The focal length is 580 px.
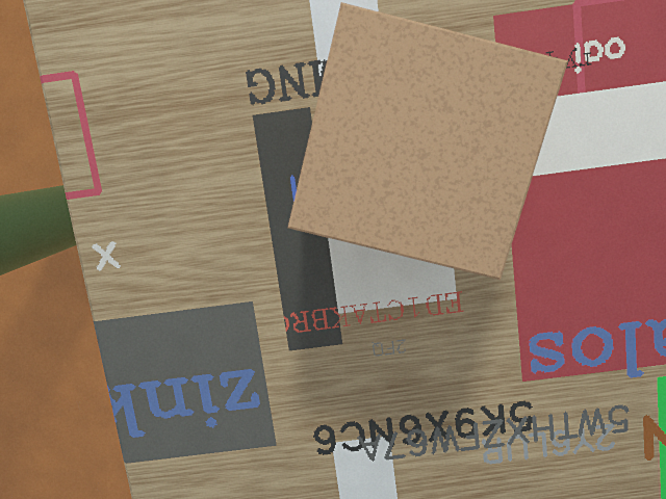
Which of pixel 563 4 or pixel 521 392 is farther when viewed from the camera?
pixel 521 392

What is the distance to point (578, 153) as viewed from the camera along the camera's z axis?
26.3cm

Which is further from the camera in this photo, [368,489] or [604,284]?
[368,489]

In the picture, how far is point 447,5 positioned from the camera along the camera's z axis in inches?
9.91

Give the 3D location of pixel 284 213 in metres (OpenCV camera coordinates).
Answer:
(-0.022, -0.017, 0.269)

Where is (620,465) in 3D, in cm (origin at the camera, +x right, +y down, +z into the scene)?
(14.4, 10.8, 29.1)

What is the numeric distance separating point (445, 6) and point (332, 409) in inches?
7.62

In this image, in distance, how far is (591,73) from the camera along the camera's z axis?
0.841ft

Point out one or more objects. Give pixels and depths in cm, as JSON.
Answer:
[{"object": "box", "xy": [424, 141], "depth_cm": 18.0}]

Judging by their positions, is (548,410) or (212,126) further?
(548,410)

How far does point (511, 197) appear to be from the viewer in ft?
0.600

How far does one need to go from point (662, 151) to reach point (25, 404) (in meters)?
1.151

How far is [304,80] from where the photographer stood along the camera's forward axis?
258mm

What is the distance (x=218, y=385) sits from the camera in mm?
285

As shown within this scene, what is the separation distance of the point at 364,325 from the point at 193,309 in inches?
3.25

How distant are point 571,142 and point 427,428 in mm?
152

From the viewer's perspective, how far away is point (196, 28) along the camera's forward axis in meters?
0.254

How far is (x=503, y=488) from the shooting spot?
0.963 ft
